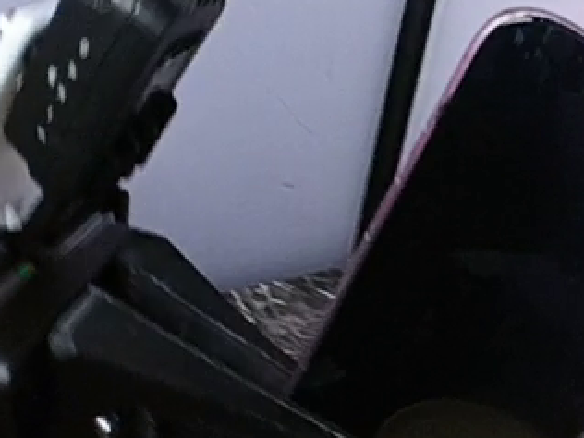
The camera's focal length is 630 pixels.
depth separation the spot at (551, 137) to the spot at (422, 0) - 68.6 cm
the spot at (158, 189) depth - 74.5 cm
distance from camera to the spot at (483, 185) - 11.7 cm
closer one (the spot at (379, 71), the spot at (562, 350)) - the spot at (562, 350)
